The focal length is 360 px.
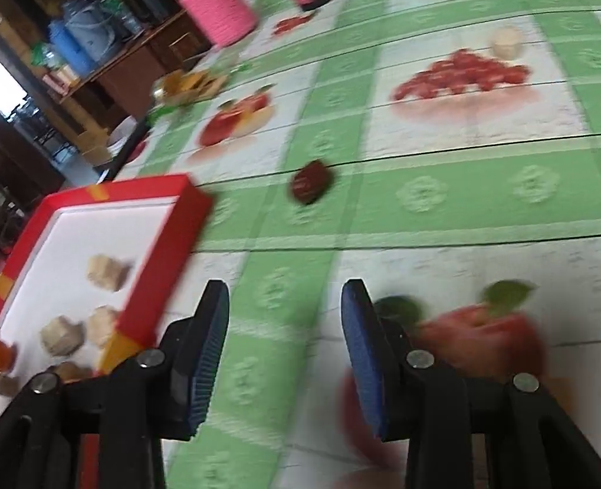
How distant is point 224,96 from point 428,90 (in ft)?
0.753

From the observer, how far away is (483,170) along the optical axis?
0.161 m

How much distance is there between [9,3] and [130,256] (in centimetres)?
218.5

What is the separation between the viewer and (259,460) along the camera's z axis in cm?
13.5

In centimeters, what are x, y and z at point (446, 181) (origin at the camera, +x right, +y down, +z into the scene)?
(7.3, -3.0, 16.9)

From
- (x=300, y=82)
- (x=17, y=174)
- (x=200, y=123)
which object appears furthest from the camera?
(x=17, y=174)

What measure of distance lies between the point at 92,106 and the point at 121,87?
0.508 metres

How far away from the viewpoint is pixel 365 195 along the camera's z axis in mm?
190

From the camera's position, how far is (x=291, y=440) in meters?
0.134

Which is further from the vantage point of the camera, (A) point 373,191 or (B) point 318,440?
(A) point 373,191

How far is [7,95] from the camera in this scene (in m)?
3.055

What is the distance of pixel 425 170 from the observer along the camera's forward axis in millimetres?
179

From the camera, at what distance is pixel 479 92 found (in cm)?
18.7

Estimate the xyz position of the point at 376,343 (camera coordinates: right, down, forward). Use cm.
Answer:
(2.0, 2.6, 9.0)

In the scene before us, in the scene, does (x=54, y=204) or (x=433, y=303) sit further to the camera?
(x=54, y=204)

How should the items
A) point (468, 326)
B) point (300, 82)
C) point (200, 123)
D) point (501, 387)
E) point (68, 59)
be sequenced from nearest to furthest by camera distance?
point (501, 387) → point (468, 326) → point (300, 82) → point (200, 123) → point (68, 59)

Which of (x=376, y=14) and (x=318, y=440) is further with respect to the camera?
(x=376, y=14)

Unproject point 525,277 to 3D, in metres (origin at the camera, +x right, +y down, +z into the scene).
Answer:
(0.089, 0.015, 0.124)

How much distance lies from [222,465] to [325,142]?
0.195 meters

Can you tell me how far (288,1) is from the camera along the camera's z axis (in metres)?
0.477

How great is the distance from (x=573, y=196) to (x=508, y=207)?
0.109 ft

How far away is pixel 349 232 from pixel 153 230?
0.156 metres

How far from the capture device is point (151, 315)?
0.669 ft
